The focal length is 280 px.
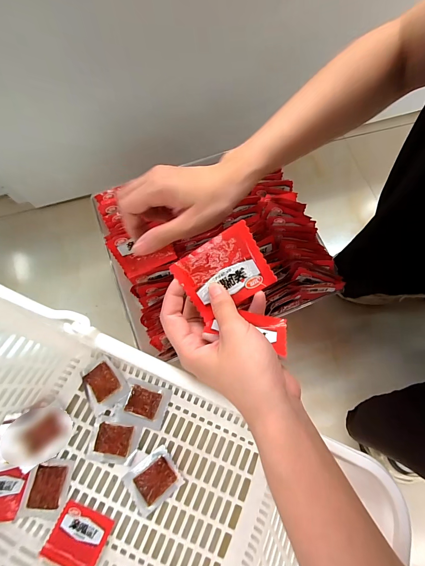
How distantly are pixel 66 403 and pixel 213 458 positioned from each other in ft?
0.76

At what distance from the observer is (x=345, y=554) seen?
157 mm

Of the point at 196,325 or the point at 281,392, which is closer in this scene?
the point at 281,392

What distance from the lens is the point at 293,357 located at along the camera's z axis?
463 millimetres

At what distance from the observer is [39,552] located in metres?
0.37

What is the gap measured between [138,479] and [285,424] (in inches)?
12.65

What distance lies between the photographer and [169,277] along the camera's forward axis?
0.39 metres

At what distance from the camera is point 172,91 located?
17.32 inches

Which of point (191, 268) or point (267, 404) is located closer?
point (267, 404)

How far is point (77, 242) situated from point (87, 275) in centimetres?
7.0

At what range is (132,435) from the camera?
0.42m

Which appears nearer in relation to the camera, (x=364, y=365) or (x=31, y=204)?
(x=364, y=365)

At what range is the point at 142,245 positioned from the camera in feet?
0.89

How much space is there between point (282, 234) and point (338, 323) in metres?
0.19

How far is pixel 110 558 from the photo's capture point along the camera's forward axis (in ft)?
1.24

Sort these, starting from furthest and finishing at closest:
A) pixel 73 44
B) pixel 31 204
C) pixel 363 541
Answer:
pixel 31 204 > pixel 73 44 > pixel 363 541

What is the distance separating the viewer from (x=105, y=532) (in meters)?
0.39

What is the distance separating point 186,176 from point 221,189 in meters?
0.04

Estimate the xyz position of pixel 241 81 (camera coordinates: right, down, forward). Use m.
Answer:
(0.052, -0.338, 0.470)

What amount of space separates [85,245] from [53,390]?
24.8cm

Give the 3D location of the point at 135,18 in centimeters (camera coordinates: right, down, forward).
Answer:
(-9.2, -32.8, 35.6)

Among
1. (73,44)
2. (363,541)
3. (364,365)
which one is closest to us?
(363,541)

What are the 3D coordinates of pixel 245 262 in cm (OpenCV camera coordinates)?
(3.0, -1.8, 24.2)
